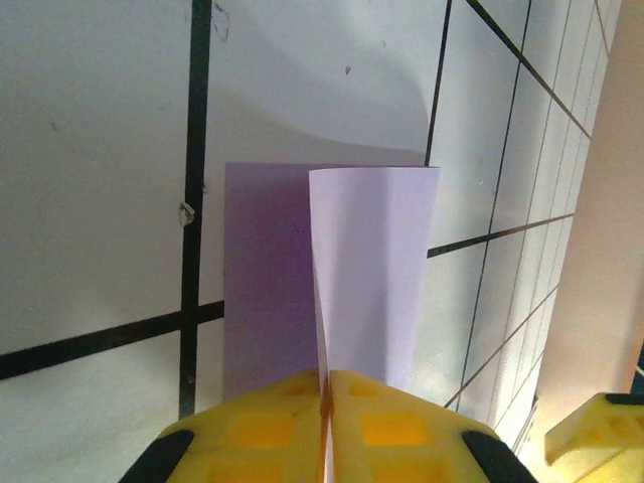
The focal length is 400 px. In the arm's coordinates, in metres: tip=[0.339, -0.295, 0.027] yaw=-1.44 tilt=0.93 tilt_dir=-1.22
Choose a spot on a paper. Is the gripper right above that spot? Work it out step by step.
Paper: pixel (373, 272)
Going straight down, the gripper lands at: (275, 364)
Error right in the picture ~ 0.042 m
Error up in the picture ~ 0.014 m
Picture right, in the arm's axes = (cos(yaw), sin(yaw)) = (cos(-1.44), sin(-1.44)) = (0.130, -0.991)
Picture up, in the arm's axes = (-sin(yaw), cos(yaw)) = (0.991, 0.130)
Move = error right * picture right + error up * picture up = 0.042 * (0.130, -0.991) + 0.014 * (0.991, 0.130) = (0.019, -0.040) m
Target = tip + move = (0.339, -0.295) + (0.019, -0.040) = (0.358, -0.335) m
Length of the move = sqrt(0.019**2 + (-0.040)**2) = 0.044 m
Lined up (within 0.02 m)? 0.044 >= 0.02, so no
